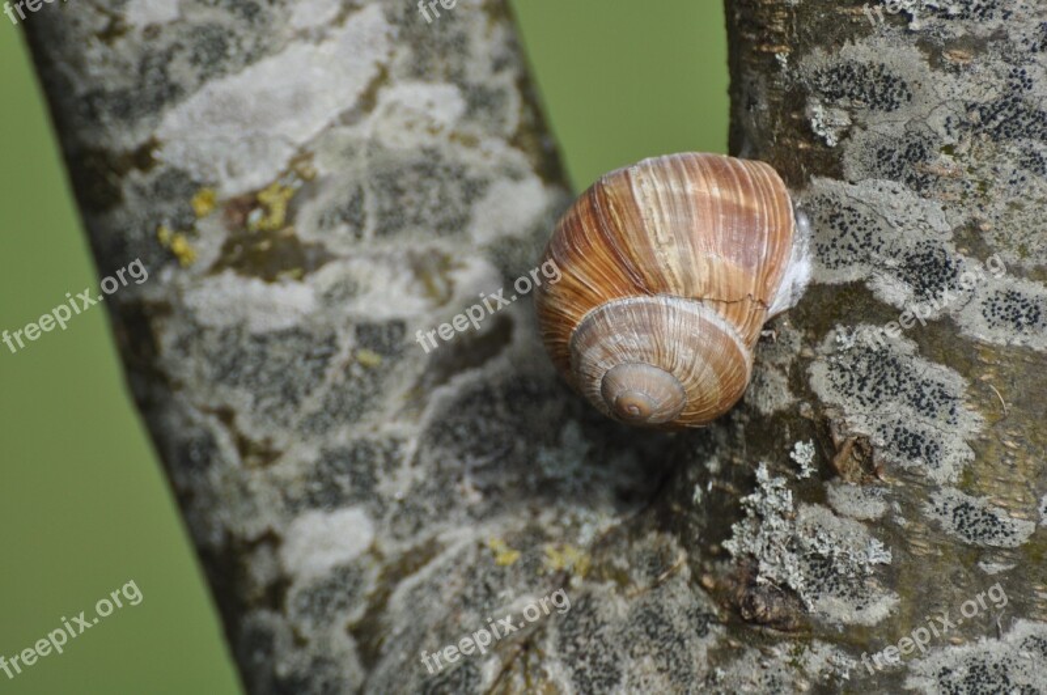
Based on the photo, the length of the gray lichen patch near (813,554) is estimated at 0.025m.
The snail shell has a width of 0.040m.
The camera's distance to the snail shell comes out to 0.206m.
